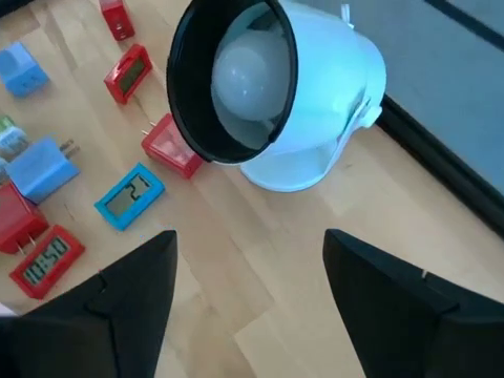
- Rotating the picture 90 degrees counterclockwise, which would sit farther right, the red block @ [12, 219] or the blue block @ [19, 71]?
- The red block
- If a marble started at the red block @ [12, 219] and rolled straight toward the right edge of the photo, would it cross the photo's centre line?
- Yes
